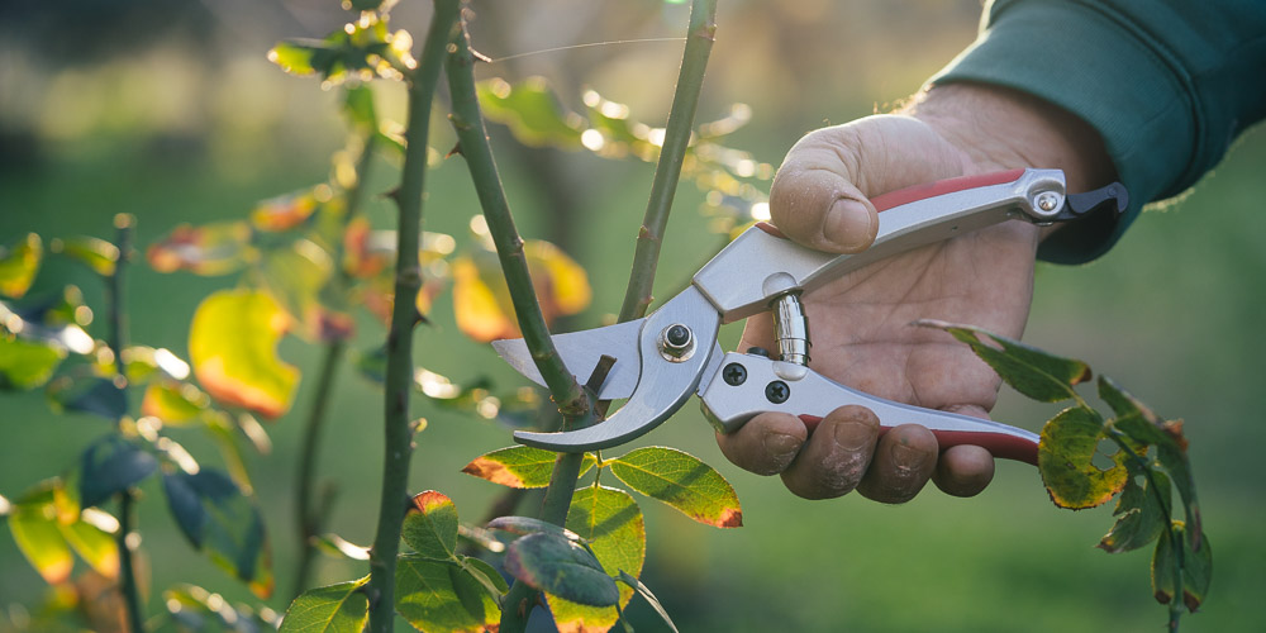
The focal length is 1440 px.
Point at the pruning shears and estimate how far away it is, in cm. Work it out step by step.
Pixel: (776, 286)
Endpoints: (518, 433), (1126, 200)
Size in pixels = √((1126 − 518)² + (433 − 200)²) = 651 px
Actual size ≈ 19.8 cm
Depth = focal length × actual size ÷ size in pixels = 1440 × 19.8 ÷ 651 = 43.8 cm
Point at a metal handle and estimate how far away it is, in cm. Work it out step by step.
Pixel: (895, 236)
Endpoints: (700, 289), (1062, 177)
Size in pixels = √((1062 − 700)² + (289 − 177)²) = 379 px
Actual size ≈ 12.2 cm
Depth = focal length × actual size ÷ size in pixels = 1440 × 12.2 ÷ 379 = 46.4 cm
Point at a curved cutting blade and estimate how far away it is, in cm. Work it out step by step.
Pixel: (653, 380)
Endpoints: (557, 451), (717, 314)
Size in pixels = √((717 − 557)² + (451 − 314)²) = 211 px
Actual size ≈ 6.1 cm
Depth = focal length × actual size ÷ size in pixels = 1440 × 6.1 ÷ 211 = 41.6 cm
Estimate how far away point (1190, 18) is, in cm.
55.4
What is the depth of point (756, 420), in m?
0.43
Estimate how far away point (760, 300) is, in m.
0.44
